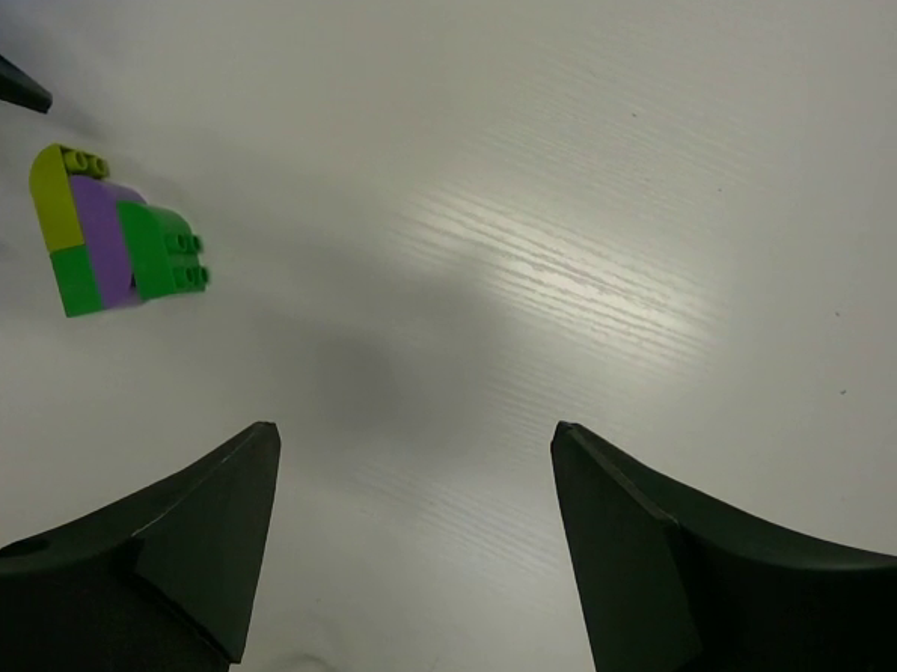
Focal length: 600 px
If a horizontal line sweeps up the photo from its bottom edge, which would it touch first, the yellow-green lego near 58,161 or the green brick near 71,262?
the green brick
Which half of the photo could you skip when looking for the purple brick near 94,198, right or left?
right
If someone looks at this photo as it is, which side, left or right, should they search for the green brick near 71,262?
left
